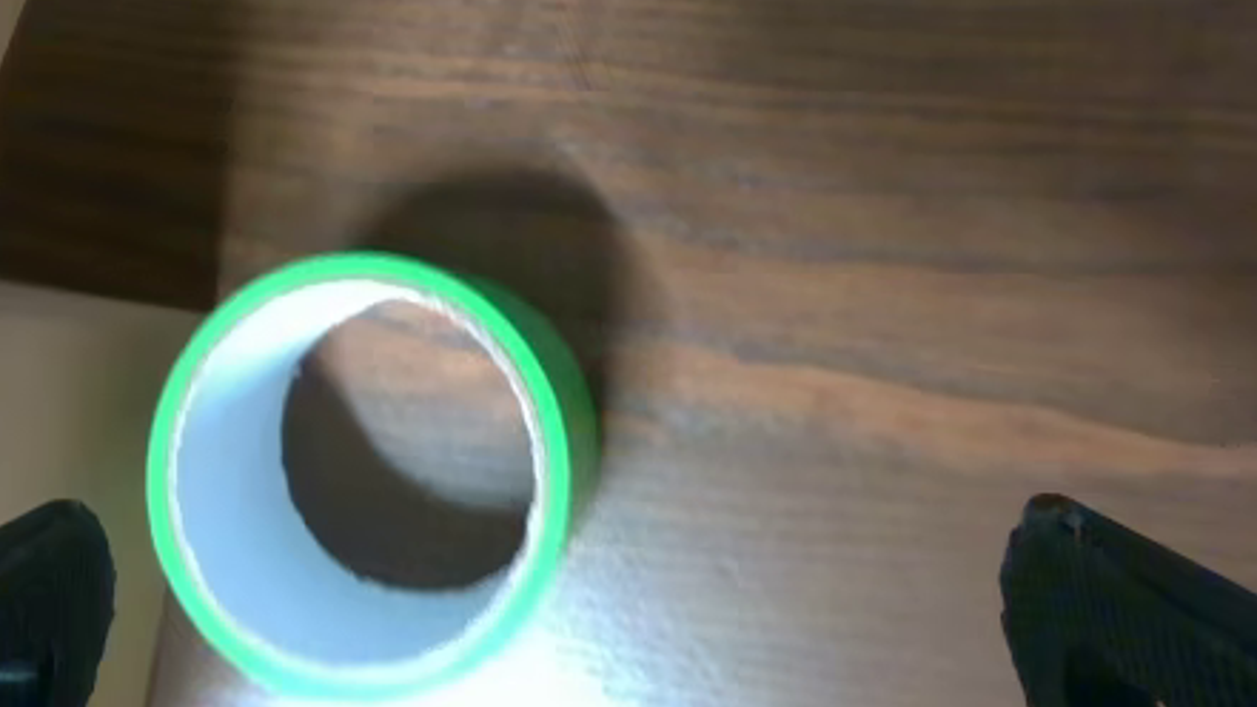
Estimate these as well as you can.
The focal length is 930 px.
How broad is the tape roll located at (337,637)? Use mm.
89

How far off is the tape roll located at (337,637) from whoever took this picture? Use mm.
198

